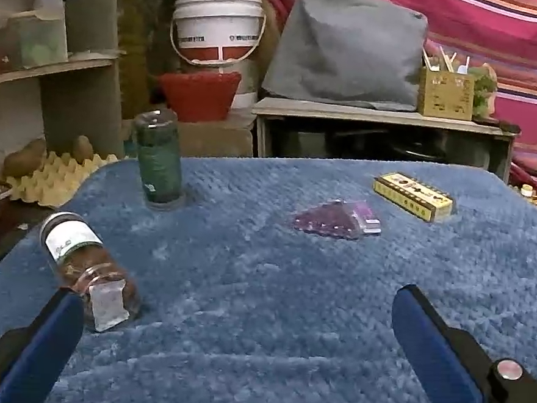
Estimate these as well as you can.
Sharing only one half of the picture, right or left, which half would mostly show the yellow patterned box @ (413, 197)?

Right

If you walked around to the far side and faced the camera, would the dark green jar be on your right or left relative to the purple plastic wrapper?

Right

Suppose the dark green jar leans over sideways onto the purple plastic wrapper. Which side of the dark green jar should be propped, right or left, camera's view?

Right

